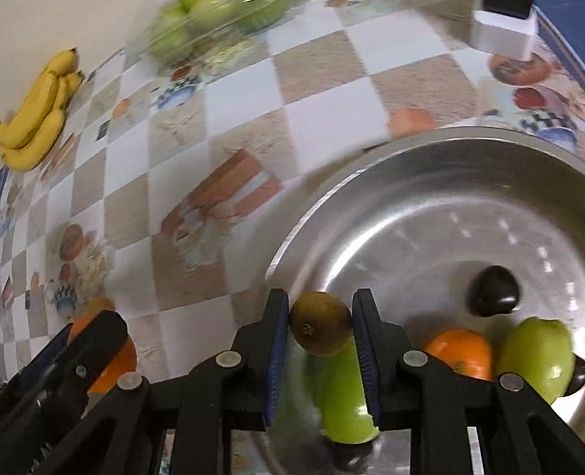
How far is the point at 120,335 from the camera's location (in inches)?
5.17

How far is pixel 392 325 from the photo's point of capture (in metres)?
0.095

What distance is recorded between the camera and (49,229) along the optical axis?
31.9 cm

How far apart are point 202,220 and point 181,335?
0.279ft

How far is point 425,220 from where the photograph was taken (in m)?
0.171

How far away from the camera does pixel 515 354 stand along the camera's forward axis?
4.33 inches

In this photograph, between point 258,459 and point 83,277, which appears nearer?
point 258,459

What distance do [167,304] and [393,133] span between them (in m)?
0.199

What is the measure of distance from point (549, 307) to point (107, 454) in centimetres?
20.0

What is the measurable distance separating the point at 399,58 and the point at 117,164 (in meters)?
0.277

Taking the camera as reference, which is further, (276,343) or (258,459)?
(258,459)

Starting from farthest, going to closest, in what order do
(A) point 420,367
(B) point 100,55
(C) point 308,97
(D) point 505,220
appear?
(B) point 100,55 > (C) point 308,97 > (D) point 505,220 > (A) point 420,367

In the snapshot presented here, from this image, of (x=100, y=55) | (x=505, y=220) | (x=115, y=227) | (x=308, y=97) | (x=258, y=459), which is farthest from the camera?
(x=100, y=55)

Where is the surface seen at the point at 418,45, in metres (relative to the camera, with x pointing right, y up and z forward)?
(0.094, 0.145, 0.199)

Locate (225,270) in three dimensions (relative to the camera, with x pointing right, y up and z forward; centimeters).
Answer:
(-4.5, -2.2, 21.3)

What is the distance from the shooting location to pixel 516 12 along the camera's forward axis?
0.459 feet

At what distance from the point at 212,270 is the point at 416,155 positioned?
0.149m

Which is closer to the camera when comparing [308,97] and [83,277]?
[308,97]

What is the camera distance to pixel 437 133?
149mm

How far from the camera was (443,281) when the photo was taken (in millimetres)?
162

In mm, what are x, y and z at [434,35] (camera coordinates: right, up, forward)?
(108, 156, 196)

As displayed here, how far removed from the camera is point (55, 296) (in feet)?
0.949
